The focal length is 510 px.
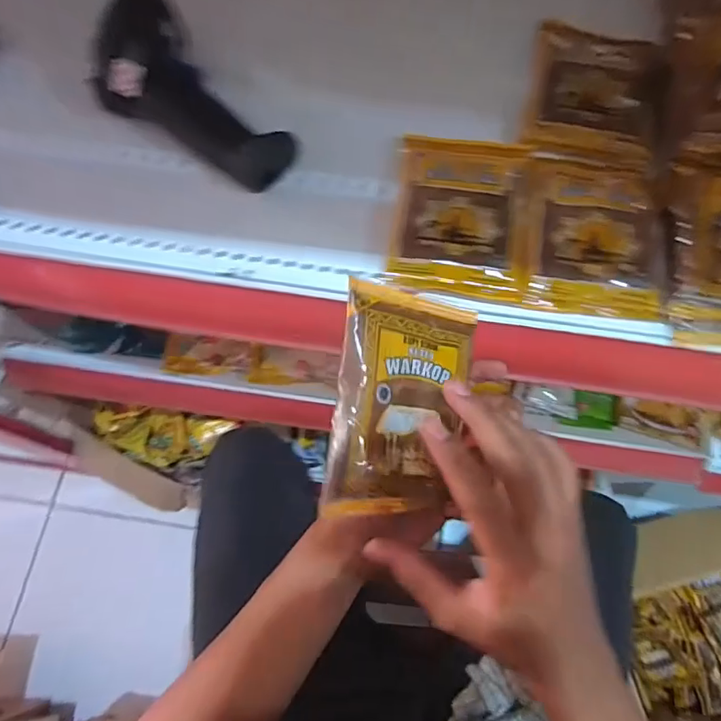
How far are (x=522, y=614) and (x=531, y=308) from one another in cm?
20.6

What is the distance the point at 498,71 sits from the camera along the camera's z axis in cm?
50.9

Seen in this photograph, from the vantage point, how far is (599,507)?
0.664 meters

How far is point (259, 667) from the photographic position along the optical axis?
322 mm

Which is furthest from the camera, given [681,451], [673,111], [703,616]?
[703,616]

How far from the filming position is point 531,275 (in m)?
0.346

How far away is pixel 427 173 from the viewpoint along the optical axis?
376mm

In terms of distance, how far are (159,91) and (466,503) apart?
0.363 metres

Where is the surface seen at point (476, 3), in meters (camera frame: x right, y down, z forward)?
(0.109, -0.327, 0.495)

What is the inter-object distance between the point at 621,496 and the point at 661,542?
103 millimetres

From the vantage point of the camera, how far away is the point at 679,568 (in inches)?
32.73

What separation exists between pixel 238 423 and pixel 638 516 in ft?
2.398

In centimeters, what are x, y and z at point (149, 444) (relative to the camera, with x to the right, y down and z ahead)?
(-32.0, 13.2, 80.2)

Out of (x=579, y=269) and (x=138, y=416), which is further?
(x=138, y=416)

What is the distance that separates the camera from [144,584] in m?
1.226

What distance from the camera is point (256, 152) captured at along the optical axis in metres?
0.376

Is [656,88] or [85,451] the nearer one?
[656,88]

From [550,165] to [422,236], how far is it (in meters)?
0.114

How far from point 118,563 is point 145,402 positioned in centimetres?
56.6

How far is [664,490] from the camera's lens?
0.862 metres

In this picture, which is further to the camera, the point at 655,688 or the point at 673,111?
the point at 655,688

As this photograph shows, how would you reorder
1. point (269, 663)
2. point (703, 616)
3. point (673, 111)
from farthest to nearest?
1. point (703, 616)
2. point (673, 111)
3. point (269, 663)

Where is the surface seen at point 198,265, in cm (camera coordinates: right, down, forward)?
(-11.3, -6.5, 38.0)
